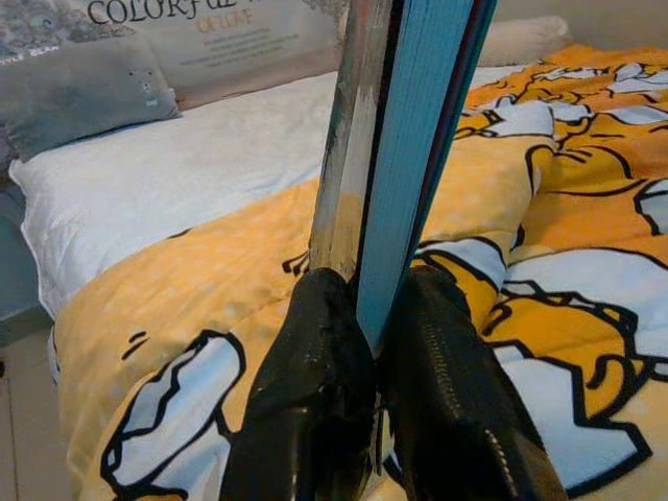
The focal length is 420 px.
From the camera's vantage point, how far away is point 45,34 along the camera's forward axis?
43.71 inches

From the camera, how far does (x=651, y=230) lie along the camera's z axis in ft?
1.220

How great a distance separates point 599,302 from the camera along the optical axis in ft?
0.980

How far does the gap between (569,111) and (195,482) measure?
0.713 metres

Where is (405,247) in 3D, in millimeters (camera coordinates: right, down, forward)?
(12, 0, 69)

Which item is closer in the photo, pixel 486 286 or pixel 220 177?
pixel 486 286

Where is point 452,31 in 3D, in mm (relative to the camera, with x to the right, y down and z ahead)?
(16, -29, 58)

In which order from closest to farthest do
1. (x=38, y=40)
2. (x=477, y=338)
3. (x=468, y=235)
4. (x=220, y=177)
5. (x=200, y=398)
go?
1. (x=477, y=338)
2. (x=200, y=398)
3. (x=468, y=235)
4. (x=220, y=177)
5. (x=38, y=40)

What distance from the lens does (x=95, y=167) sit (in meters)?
0.872

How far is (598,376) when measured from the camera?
25.0cm

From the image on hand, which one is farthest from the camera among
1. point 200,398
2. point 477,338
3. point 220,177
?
point 220,177

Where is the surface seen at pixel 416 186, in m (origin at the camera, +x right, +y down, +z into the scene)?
(0.013, -0.009, 0.064)

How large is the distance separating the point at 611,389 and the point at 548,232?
17.7 cm

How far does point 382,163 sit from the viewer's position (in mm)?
63

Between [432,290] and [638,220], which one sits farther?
[638,220]

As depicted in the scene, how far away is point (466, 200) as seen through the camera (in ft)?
1.159

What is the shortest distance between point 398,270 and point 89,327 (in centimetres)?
41.9

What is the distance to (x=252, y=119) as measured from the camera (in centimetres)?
104.0

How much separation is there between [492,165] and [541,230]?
7.5cm

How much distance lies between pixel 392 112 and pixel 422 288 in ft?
0.101

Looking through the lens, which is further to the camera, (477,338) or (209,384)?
(209,384)

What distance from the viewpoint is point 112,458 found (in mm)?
287

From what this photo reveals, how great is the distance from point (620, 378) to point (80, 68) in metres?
1.221
